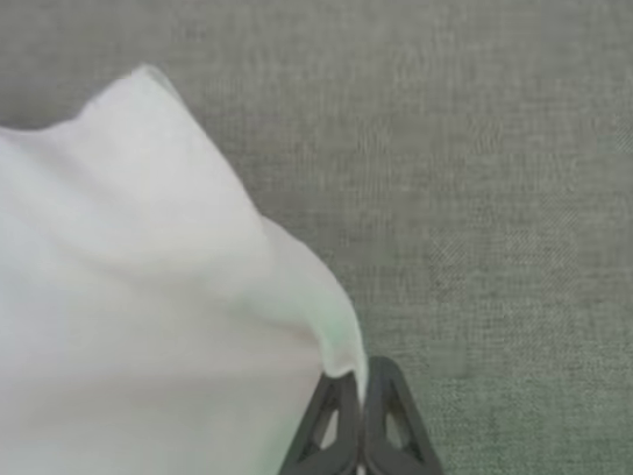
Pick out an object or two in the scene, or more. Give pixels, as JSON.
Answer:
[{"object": "white panel", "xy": [77, 323]}]

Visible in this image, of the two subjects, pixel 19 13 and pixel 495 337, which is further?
pixel 19 13

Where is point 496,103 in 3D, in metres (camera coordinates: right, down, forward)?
(0.051, -0.038, 0.164)

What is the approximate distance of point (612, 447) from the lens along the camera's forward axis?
12.5 cm

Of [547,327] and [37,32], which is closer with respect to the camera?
[547,327]

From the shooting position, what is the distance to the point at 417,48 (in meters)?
0.17

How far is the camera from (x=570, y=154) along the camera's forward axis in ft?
0.51

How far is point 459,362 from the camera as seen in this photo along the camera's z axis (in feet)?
0.44

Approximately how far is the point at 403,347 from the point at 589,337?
1.80 inches

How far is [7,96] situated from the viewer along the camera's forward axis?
0.17m

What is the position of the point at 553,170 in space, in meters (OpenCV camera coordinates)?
(0.064, -0.018, 0.154)

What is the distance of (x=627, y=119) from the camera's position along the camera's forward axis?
160mm

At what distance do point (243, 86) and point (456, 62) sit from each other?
0.205 ft

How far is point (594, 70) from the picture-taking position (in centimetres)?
16.7

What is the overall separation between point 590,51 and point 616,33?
0.01 meters

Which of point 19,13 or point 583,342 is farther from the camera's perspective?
point 19,13

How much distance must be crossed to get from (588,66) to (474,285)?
0.260 feet

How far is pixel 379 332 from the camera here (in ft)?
0.45
